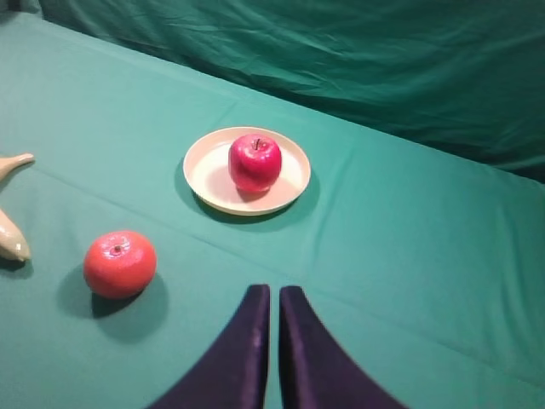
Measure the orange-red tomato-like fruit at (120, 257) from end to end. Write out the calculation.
Physical size ≈ 7.3 cm
Edges: (120, 231), (120, 299)
Size in pixels = 299 - 231 = 68 px
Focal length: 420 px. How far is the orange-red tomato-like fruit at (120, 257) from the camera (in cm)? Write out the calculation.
Depth = focal length * physical size / size in pixels = 420 * 7.3 / 68 = 45.1 cm
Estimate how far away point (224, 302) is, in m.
0.480
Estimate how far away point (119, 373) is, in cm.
41.8
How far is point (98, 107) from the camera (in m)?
0.718
